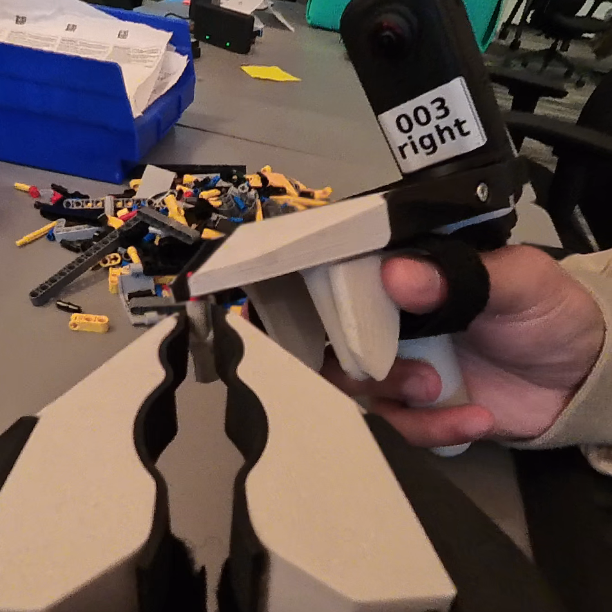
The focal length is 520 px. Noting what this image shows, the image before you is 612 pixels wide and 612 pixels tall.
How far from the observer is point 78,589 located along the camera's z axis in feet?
0.188

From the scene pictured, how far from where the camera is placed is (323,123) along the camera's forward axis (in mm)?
724

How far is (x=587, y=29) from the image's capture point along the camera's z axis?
493.1cm

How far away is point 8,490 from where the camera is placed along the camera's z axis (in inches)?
2.73

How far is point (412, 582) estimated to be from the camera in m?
0.067

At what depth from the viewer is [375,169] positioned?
24.39 inches

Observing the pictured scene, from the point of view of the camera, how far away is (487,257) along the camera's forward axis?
206mm

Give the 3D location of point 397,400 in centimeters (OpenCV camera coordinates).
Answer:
(3.4, 4.0, 22.0)

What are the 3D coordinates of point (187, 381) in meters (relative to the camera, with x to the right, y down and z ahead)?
(-0.070, 0.045, 0.285)

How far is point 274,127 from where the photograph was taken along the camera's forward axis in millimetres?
675

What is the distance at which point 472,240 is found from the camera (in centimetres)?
24.8
